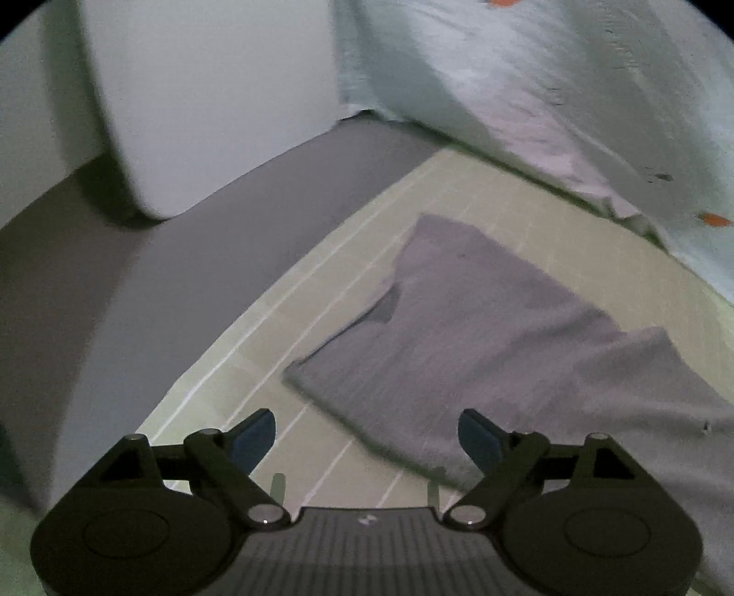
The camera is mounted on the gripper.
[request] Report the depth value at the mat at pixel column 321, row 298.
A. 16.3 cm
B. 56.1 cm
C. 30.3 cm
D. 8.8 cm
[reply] C
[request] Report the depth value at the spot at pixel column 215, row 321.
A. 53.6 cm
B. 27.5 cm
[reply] B
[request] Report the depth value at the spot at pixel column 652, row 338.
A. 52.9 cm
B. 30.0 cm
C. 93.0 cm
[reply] B
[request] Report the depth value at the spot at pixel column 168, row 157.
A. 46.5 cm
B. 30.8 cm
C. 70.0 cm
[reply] B
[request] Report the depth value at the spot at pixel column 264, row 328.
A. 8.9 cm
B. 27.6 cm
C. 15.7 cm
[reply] B
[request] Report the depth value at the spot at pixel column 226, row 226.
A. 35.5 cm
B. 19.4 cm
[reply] A
